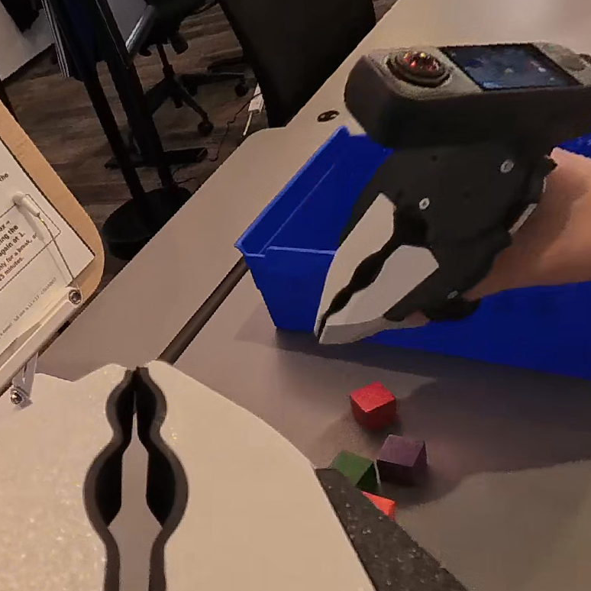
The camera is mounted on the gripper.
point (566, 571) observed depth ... 15 in
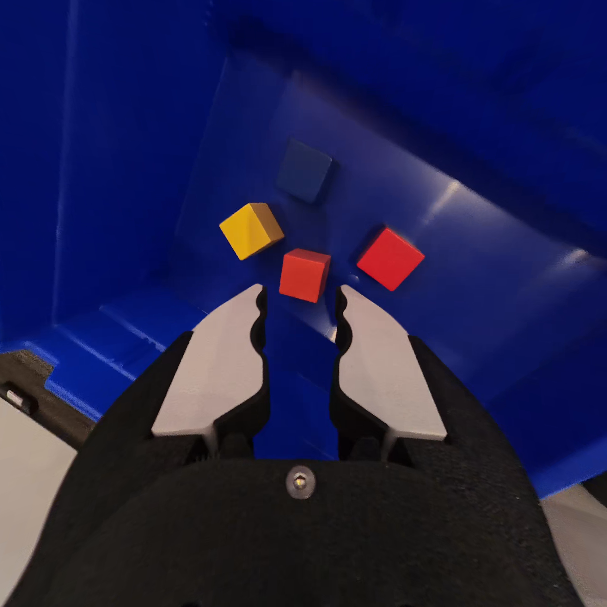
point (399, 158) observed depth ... 6 in
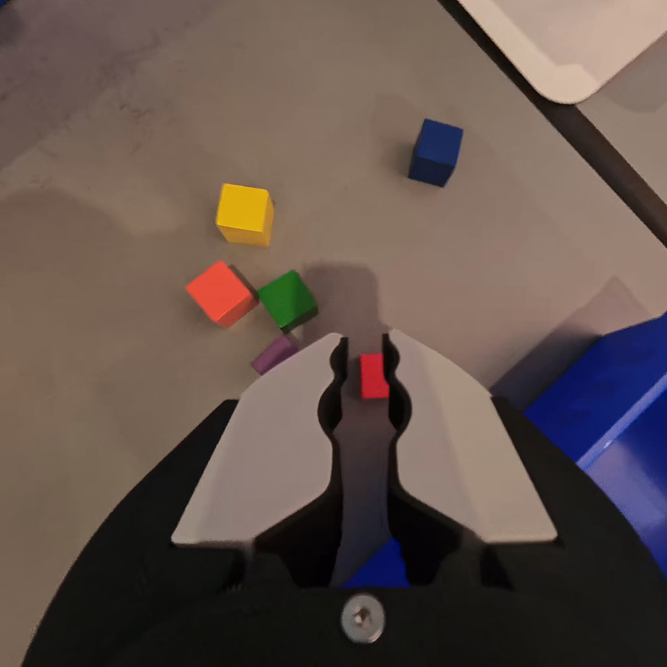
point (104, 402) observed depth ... 9 in
